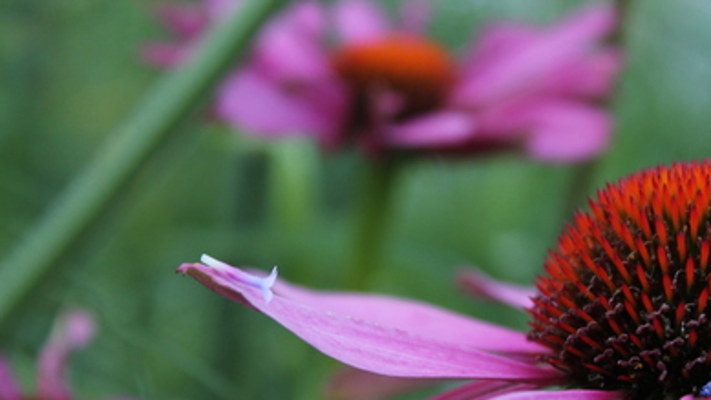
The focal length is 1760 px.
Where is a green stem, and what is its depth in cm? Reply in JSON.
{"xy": [371, 223], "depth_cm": 33.4}
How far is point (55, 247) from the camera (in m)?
0.233
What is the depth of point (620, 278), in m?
0.218
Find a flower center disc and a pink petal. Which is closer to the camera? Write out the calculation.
Flower center disc: pixel (397, 72), depth ≈ 37.3 cm
Pink petal: pixel (366, 335), depth ≈ 19.0 cm
Compare the depths: 19.0 < 37.3
Answer: pink petal
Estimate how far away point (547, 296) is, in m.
0.223
